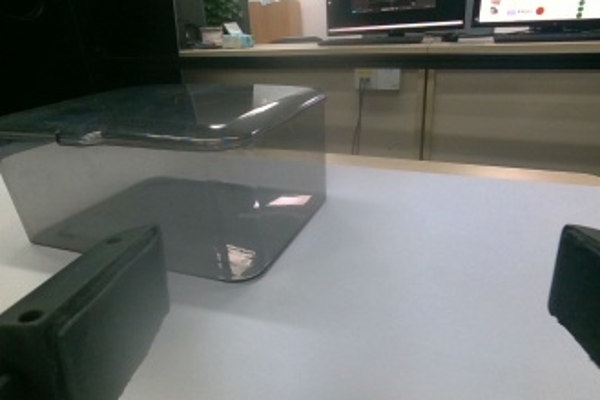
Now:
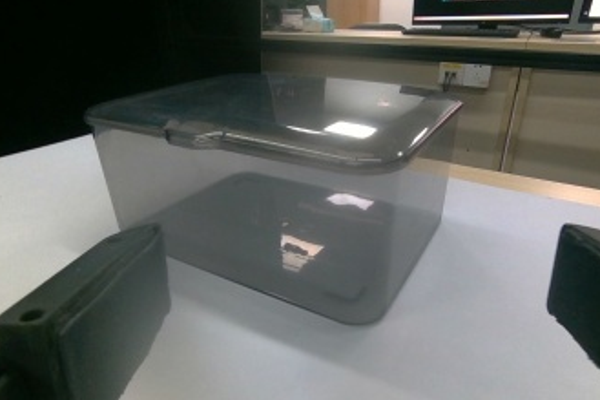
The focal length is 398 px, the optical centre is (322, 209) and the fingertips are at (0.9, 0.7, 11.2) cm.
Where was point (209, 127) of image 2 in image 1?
[94, 126]
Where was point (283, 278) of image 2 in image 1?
[179, 255]
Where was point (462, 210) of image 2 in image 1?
[351, 190]
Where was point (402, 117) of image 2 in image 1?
[267, 104]
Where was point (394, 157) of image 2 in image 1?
[249, 135]
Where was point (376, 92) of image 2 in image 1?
[263, 89]
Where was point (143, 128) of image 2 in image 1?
[36, 135]
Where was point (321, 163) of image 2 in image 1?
[188, 146]
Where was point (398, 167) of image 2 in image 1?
[253, 142]
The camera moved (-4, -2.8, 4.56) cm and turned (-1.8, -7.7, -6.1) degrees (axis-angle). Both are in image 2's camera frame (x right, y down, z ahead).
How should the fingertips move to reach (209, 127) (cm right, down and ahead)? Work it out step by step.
In image 1: (94, 126)
Lens distortion: small
Corrected for the turn = (94, 126) rotated by (1.8, 7.7, 6.1) degrees = (169, 99)
Disparity in x = 169 - 209 = -40 px
Pixels from centre = 169 - 322 = -153 px
Depth = (focal length * move right - pixels from centre * move ahead) / disparity = (398 * (-4) - (-153) * 4.56) / (-40) = (-1592 - (-697.68)) / (-40) = -894.32 / (-40) = 22.4 cm
Right of the camera = (x - centre x) * depth / focal length = (209 - 322) * 22.4 / 398 = -6.4 cm
Down from the camera = (y - centre y) * depth / focal length = (127 - 209) * 22.4 / 398 = -4.6 cm
Offset = (right, down, depth) - fingertips = (-6.4, -4.6, 22.4) - (0.9, 0.7, 11.2) = (-7.3, -5.3, 11.2) cm
Between the fingers? no
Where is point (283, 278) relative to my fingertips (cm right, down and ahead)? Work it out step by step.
In image 1: (179, 255)
Lens distortion: small
Corrected for the turn = (179, 255) rotated by (1.8, 7.7, 6.1) degrees = (234, 229)
Disparity in x = 234 - 283 = -49 px
Pixels from centre = 234 - 322 = -88 px
Depth = (focal length * move right - pixels from centre * move ahead) / disparity = (398 * (-4) - (-88) * 4.56) / (-49) = (-1592 - (-401.28)) / (-49) = -1190.72 / (-49) = 24.3 cm
Right of the camera = (x - centre x) * depth / focal length = (283 - 322) * 24.3 / 398 = -2.4 cm
Down from the camera = (y - centre y) * depth / focal length = (278 - 209) * 24.3 / 398 = 4.2 cm
Offset = (right, down, depth) - fingertips = (-2.4, 4.2, 24.3) - (0.9, 0.7, 11.2) = (-3.3, 3.5, 13.1) cm
Between the fingers? no
